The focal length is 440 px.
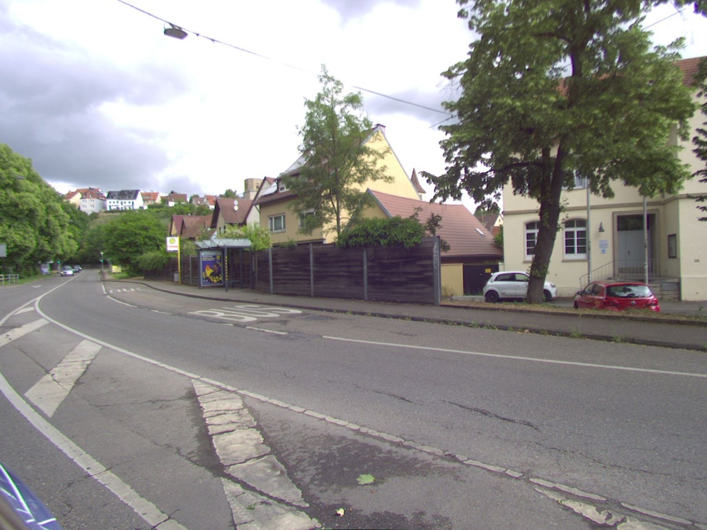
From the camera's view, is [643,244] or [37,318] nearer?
[37,318]

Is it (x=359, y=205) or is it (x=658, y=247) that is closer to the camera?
(x=359, y=205)

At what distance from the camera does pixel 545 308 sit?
38.0ft

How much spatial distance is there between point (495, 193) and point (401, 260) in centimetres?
487

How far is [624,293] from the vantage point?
1339 centimetres

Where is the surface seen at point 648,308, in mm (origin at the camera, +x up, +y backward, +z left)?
(-1076, -11036, -7474)

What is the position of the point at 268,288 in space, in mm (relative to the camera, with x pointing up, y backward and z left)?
(-1059, -20259, 3875)

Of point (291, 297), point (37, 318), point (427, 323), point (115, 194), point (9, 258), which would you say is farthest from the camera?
point (9, 258)

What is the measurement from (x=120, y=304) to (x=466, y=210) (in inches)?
1124

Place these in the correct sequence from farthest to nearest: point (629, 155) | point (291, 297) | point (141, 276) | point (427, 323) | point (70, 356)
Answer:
1. point (141, 276)
2. point (291, 297)
3. point (629, 155)
4. point (427, 323)
5. point (70, 356)

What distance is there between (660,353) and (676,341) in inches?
26.4

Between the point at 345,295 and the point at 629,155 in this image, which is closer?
the point at 629,155

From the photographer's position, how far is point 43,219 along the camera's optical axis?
54500 millimetres

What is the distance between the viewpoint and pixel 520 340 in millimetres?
8275

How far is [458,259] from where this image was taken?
96.0ft

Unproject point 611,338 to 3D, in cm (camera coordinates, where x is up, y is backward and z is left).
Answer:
(-131, -796, -470)

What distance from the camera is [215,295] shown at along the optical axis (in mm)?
21307

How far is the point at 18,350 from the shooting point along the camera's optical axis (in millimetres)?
8562

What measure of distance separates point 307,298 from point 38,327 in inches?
348

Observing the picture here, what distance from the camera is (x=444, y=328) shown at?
9926 mm

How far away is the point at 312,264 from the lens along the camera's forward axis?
17579 mm

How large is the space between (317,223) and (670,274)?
690 inches

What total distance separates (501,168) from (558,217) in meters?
2.85
